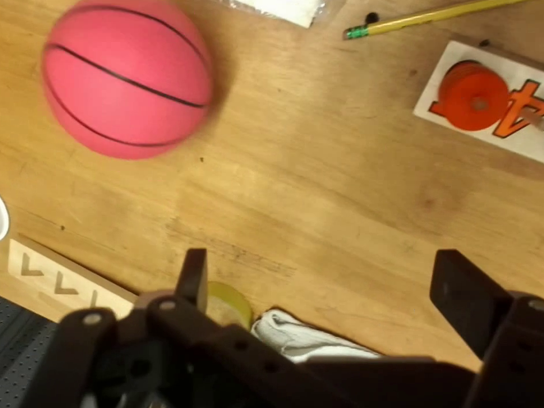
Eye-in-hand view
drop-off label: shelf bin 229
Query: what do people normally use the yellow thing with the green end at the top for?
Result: writing or drawing
Query: From the camera's point of view, is the point at [534, 143] more than 49 cm away? Answer yes or no.
Result: no
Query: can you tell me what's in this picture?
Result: a black gripper is over a wooden table with a pink ball, a yellow pencil, a white cloth and a few other small items on it.
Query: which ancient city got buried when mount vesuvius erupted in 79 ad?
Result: pompeii was buried by the eruption, along with nearby herculaneum.
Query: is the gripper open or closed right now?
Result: open
Query: the spot at [181, 121] or the spot at [224, 285] nearer to camera
Result: the spot at [181, 121]
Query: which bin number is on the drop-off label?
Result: bin 229
Query: What's the straight distance from the point at [534, 143] over to the spot at [41, 321]?
Result: 119.1 cm
